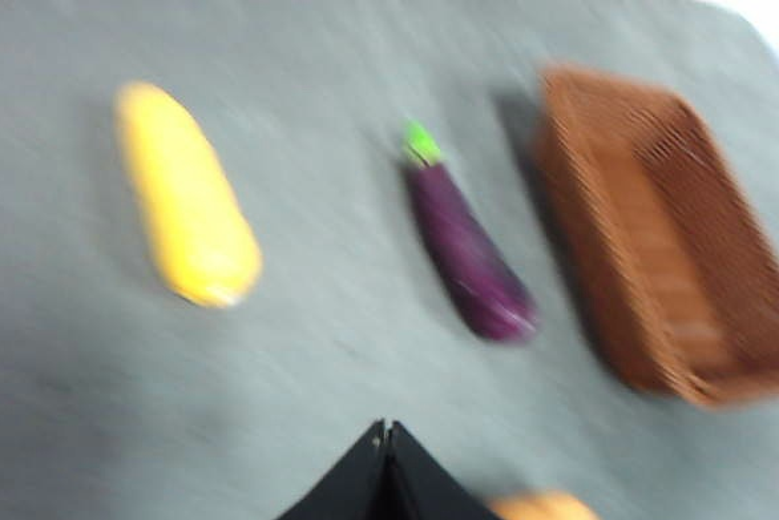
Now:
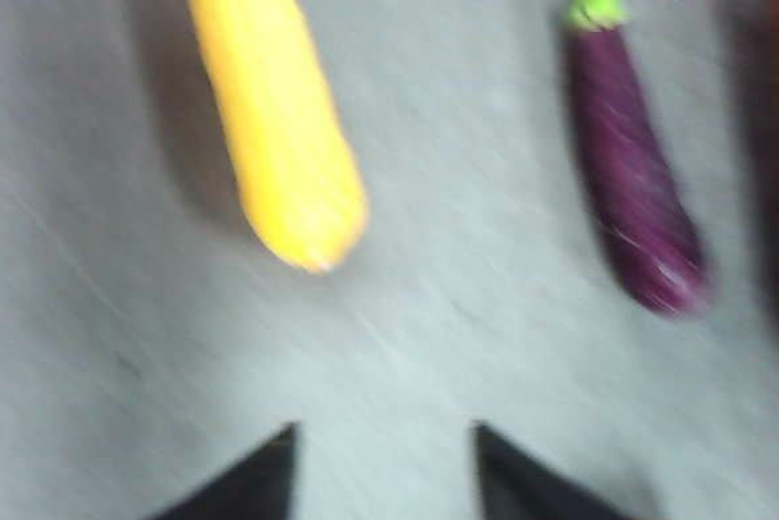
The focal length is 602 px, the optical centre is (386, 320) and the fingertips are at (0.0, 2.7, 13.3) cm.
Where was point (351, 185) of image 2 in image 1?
[246, 242]
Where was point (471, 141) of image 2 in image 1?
[343, 236]
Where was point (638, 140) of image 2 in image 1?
[466, 227]
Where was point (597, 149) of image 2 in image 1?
[439, 237]
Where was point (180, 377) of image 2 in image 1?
[101, 394]
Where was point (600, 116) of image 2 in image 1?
[436, 215]
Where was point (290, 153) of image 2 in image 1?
[197, 217]
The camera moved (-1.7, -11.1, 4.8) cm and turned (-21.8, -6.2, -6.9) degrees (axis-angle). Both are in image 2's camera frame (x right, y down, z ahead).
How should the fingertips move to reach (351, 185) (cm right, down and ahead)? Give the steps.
In image 1: (246, 242)
Lens distortion: small
Without the rotation = (246, 242) rotated by (21.8, 6.2, 6.9) degrees = (326, -27)
Shift in y = -27 - 185 = -212 px
Pixels from centre = -27 - 320 = -347 px
Depth = (focal length · move down - pixels from centre · move ahead) / shift = (602 · (-11.1) - (-347) · 4.8) / (-212) = (-6682.2 - (-1665.6)) / (-212) = -5016.6 / (-212) = 23.7 cm
Right of the camera = (x - centre x) · depth / focal length = (351 - 386) · 23.7 / 602 = -1.4 cm
Down from the camera = (y - centre y) · depth / focal length = (185 - 320) · 23.7 / 602 = -5.3 cm
From the fingertips = (right, down, depth) - fingertips = (-1.4, -5.3, 23.7) - (0.0, 2.7, 13.3) = (-1.4, -8.0, 10.4) cm
Between the fingers? no
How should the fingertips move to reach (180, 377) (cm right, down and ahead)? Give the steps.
In image 1: (101, 394)
Lens distortion: small
Without the rotation = (101, 394) rotated by (21.8, 6.2, 6.9) degrees = (176, 132)
Shift in y = 132 - 377 = -245 px
Pixels from centre = 132 - 320 = -188 px
Depth = (focal length · move down - pixels from centre · move ahead) / shift = (602 · (-11.1) - (-188) · 4.8) / (-245) = (-6682.2 - (-902.4)) / (-245) = -5779.8 / (-245) = 23.6 cm
Right of the camera = (x - centre x) · depth / focal length = (180 - 386) · 23.6 / 602 = -8.1 cm
Down from the camera = (y - centre y) · depth / focal length = (377 - 320) · 23.6 / 602 = 2.2 cm
From the fingertips = (right, down, depth) - fingertips = (-8.1, 2.2, 23.6) - (0.0, 2.7, 13.3) = (-8.1, -0.5, 10.3) cm
Between the fingers? no
